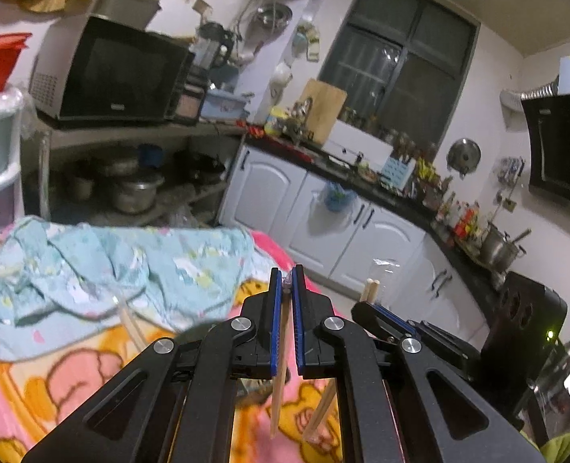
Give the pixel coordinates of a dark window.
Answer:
(397, 63)

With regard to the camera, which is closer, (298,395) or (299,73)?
(298,395)

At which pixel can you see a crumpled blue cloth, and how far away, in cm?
[94, 267], 35.0 cm

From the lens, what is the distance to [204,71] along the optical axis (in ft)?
2.620

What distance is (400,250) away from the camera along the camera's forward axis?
142.1cm

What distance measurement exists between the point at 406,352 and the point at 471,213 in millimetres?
1809

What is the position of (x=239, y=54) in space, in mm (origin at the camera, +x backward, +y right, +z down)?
(-1131, -259, -1004)

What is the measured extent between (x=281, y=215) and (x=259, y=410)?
1278 mm

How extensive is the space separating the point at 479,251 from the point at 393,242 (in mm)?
556

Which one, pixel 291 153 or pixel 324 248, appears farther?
pixel 324 248

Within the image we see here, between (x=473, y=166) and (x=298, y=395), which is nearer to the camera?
(x=298, y=395)

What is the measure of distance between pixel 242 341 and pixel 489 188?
7.219 ft

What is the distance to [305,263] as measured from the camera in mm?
1628

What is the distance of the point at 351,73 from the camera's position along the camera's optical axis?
5.680ft

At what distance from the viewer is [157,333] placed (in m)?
0.360

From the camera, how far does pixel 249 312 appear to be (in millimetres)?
90

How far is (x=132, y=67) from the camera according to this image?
1.486ft

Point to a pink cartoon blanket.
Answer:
[82, 383]

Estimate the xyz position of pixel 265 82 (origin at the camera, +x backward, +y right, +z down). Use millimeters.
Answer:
(-1500, -135, -1036)

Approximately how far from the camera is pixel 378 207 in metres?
1.369
